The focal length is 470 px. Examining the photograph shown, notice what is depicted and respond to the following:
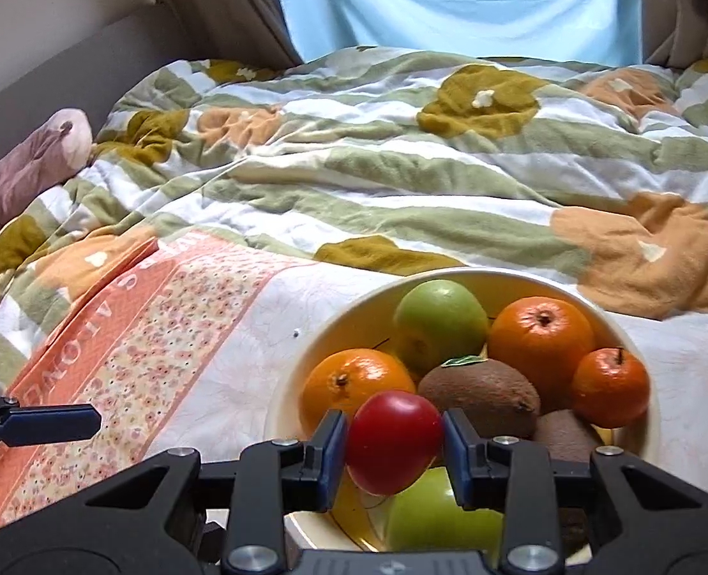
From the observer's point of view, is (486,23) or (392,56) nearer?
(392,56)

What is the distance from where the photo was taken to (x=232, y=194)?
93.1cm

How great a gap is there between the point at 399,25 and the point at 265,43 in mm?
448

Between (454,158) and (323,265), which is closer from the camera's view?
(323,265)

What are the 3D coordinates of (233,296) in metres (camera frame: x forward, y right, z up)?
(0.385, -0.099, -0.007)

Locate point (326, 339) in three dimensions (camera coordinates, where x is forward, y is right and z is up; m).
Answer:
(0.281, -0.016, -0.030)

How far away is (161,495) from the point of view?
0.073m

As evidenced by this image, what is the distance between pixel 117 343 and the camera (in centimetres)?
38.2

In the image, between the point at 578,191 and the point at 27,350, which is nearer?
the point at 578,191

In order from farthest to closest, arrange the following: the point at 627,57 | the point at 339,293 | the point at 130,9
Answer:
the point at 130,9, the point at 627,57, the point at 339,293

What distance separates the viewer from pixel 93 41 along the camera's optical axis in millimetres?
1205

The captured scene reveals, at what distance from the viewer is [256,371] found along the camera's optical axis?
1.050ft

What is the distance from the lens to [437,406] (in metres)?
0.207

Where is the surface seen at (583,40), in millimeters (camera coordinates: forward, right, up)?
(1127, 647, 726)

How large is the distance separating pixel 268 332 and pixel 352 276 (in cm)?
8.6

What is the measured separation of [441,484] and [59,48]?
163.2 cm

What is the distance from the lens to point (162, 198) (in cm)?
99.2

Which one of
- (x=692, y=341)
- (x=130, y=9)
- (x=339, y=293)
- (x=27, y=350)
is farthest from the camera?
(x=130, y=9)

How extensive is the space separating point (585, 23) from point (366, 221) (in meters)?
0.977

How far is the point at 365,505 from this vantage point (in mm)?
225

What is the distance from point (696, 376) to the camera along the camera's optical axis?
0.225 meters

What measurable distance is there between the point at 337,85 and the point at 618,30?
82.1cm

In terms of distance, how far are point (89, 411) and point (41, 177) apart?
3.427 feet
